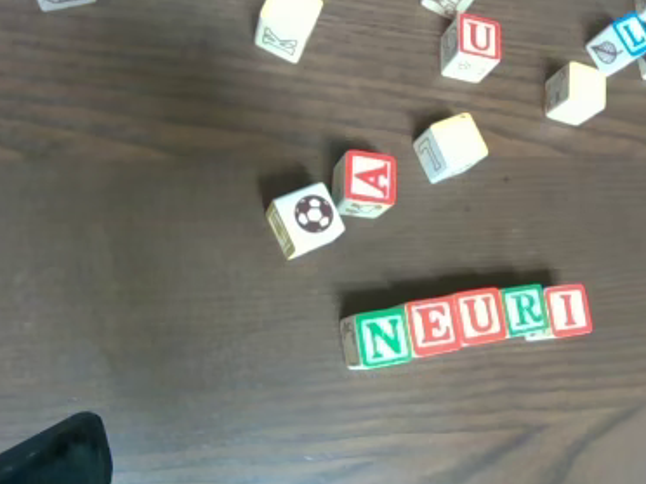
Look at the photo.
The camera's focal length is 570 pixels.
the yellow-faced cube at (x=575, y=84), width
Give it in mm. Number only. 40
